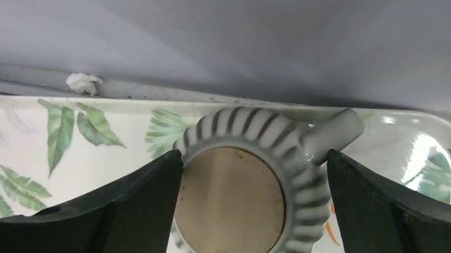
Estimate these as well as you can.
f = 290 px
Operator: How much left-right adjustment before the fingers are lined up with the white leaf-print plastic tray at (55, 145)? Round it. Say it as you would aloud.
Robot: Left: eighteen centimetres.
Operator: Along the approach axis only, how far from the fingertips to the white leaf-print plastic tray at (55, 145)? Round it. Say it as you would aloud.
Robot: Eight centimetres.
